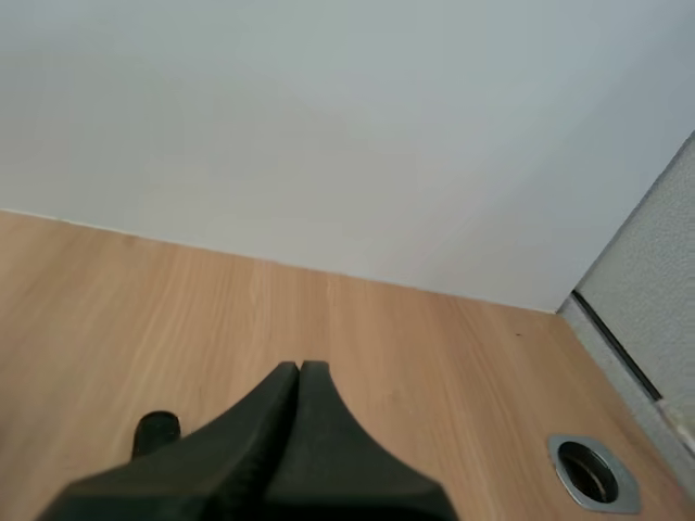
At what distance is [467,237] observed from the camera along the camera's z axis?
0.484 m

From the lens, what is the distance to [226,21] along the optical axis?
0.332 meters

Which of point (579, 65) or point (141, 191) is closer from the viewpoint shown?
point (579, 65)

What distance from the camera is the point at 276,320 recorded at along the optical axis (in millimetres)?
410

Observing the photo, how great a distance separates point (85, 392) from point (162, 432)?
2.94 inches

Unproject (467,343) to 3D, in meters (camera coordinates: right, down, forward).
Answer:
(0.131, 0.088, 0.470)

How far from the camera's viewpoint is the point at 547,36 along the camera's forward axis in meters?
0.360

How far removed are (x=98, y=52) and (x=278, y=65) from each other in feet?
0.477

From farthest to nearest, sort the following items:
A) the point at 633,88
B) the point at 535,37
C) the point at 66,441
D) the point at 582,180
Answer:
the point at 582,180, the point at 633,88, the point at 535,37, the point at 66,441

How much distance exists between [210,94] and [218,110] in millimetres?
14

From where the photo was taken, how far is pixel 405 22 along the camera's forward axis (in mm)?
343

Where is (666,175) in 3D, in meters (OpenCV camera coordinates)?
(0.342, -0.097, 0.451)

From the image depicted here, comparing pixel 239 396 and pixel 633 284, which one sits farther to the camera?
pixel 633 284

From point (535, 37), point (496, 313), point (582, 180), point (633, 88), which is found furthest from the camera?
point (496, 313)

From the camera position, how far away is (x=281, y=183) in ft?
1.391

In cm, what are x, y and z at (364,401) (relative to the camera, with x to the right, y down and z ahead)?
(1.2, 11.8, 36.5)

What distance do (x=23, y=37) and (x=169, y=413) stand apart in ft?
1.032

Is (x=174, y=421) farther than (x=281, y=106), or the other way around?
(x=281, y=106)

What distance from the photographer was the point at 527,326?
532 mm

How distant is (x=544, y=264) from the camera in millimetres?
518

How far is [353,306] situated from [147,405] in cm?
22.5

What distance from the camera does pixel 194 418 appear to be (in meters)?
0.307

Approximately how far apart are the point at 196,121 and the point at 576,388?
1.580 feet
